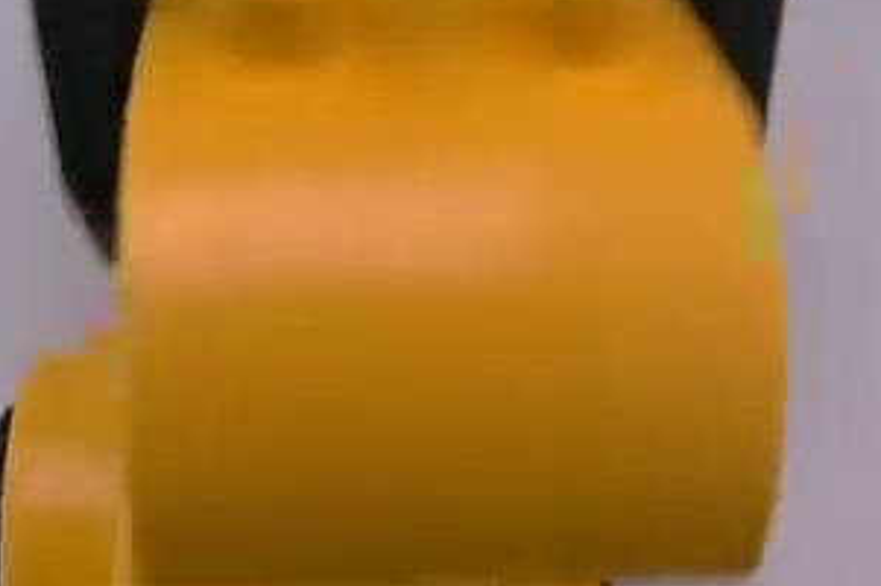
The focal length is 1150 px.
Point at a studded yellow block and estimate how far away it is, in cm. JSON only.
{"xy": [452, 276], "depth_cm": 5.3}
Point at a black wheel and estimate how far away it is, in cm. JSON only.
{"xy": [4, 432], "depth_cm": 11.2}
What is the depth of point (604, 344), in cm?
5.3
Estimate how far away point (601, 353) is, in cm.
5.3
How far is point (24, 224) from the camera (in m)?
0.174
